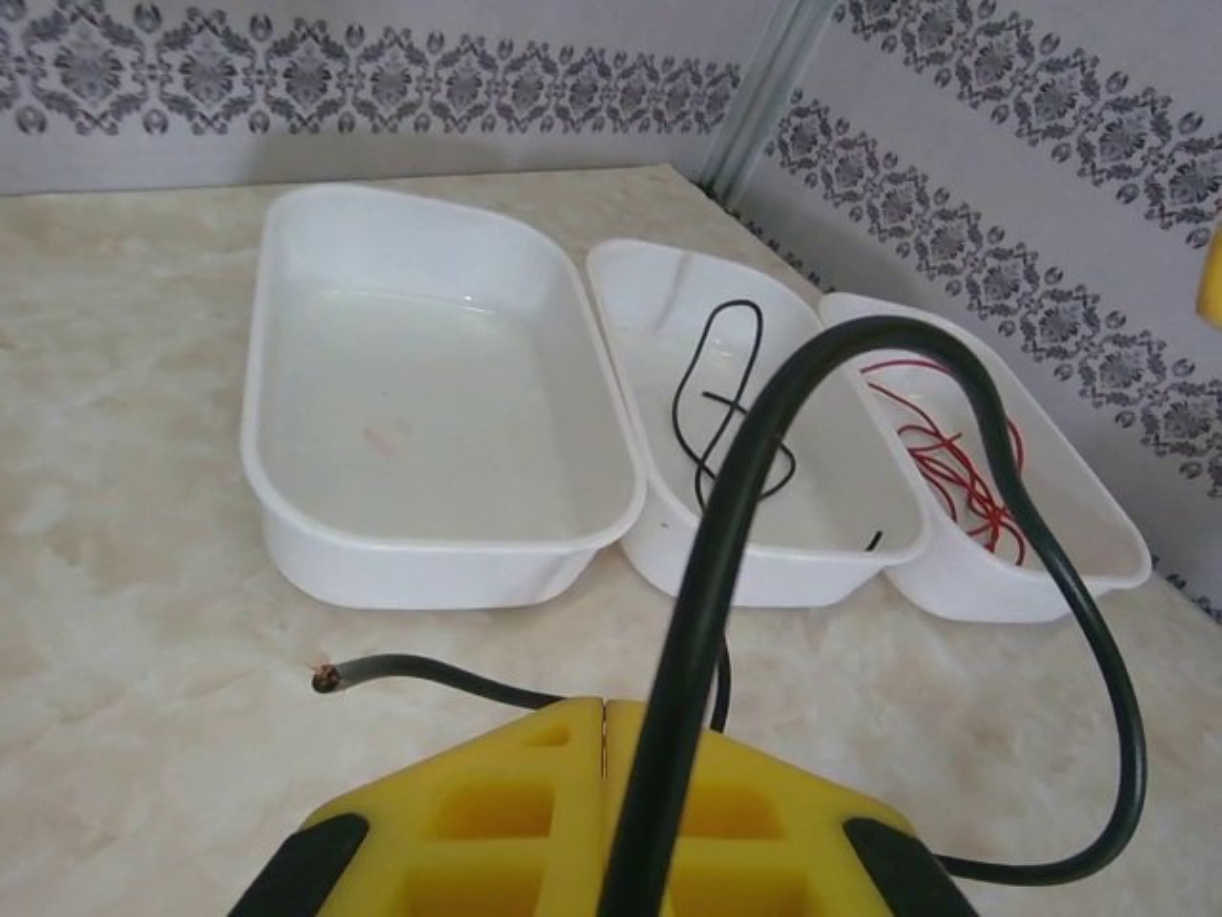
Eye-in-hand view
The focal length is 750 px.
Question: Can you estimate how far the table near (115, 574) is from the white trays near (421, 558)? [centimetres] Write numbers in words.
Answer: twelve centimetres

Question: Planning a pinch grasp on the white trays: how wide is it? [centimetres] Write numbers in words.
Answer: sixteen centimetres

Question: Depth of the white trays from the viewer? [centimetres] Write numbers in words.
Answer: twenty-seven centimetres

